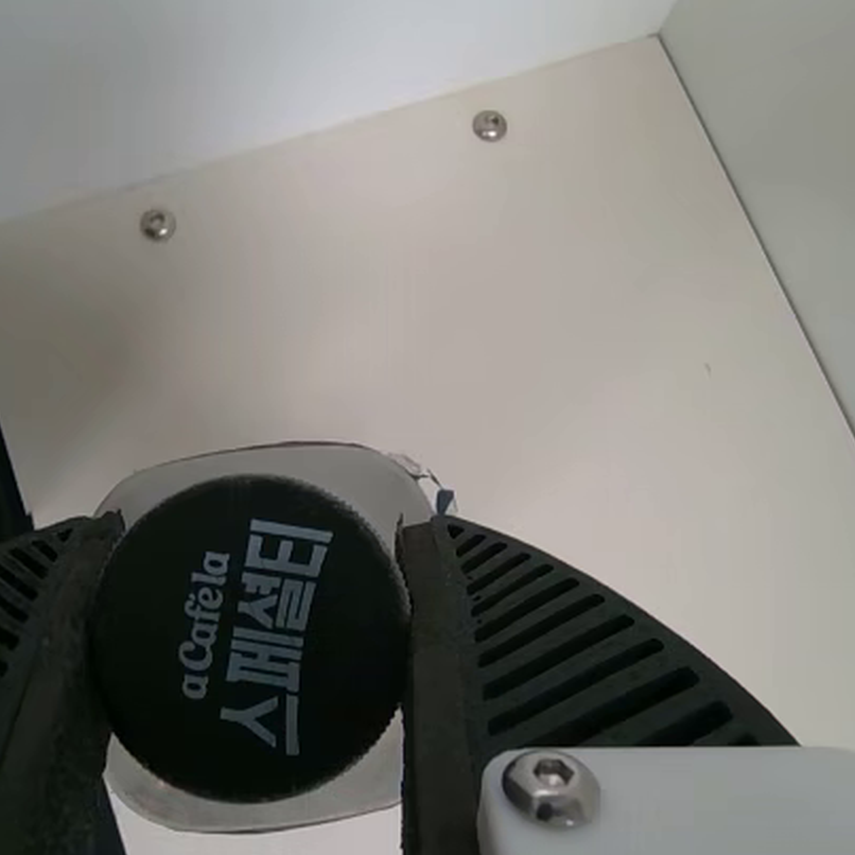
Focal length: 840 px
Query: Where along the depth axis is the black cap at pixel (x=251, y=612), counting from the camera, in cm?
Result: about 9.2cm
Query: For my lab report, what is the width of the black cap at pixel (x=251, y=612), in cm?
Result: about 3.5cm
